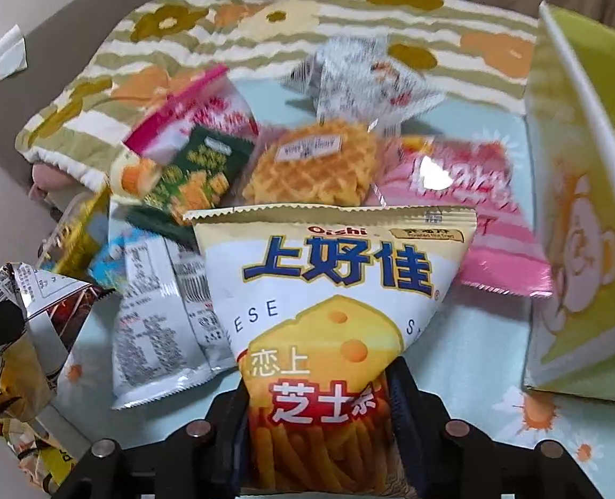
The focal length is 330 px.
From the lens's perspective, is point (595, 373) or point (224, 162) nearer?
point (595, 373)

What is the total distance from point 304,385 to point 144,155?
0.232m

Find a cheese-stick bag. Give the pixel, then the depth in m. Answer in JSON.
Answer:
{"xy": [335, 314], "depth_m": 0.087}

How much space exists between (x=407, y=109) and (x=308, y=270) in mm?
219

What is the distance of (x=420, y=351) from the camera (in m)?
0.195

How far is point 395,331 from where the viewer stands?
88 millimetres

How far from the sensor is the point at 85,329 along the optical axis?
254mm

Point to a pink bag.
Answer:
(476, 201)

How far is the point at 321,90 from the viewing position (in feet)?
0.832

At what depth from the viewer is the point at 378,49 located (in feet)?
0.890

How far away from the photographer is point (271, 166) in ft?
0.691

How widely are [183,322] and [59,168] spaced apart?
82.1cm

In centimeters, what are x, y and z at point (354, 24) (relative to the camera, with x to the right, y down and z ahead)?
(13.2, -69.7, 82.9)

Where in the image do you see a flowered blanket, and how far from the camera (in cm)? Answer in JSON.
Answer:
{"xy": [271, 26], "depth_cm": 90.2}

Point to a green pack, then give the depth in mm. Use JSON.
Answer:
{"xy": [196, 175], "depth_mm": 219}

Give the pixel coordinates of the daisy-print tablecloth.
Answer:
(591, 452)

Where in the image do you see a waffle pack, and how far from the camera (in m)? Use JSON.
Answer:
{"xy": [314, 165], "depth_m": 0.198}

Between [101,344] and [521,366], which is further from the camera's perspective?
[101,344]

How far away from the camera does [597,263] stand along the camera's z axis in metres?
0.102

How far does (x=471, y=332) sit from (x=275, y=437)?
17.0 centimetres

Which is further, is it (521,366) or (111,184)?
(111,184)

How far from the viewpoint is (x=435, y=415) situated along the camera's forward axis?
0.070 m

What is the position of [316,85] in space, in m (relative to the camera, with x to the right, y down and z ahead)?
(0.006, -0.150, 0.272)
